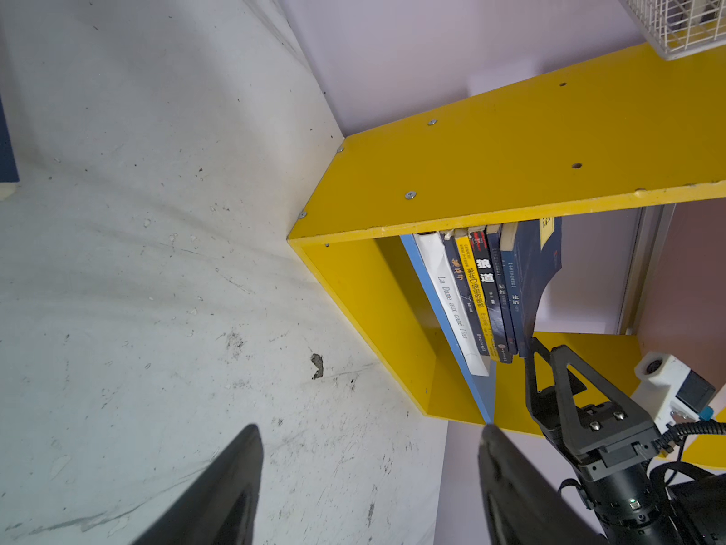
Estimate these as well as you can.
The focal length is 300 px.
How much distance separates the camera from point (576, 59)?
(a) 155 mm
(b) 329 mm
(b)
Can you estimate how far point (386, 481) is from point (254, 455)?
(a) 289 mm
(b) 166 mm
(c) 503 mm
(c)
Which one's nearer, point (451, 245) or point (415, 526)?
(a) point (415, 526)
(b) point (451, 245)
(b)
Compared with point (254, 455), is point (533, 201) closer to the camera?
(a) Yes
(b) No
(b)
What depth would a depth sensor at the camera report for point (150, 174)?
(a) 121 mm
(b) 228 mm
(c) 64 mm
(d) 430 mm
(b)
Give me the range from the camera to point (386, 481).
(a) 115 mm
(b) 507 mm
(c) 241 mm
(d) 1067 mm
(b)
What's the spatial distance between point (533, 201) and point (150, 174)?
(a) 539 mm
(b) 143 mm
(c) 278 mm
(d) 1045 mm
(c)
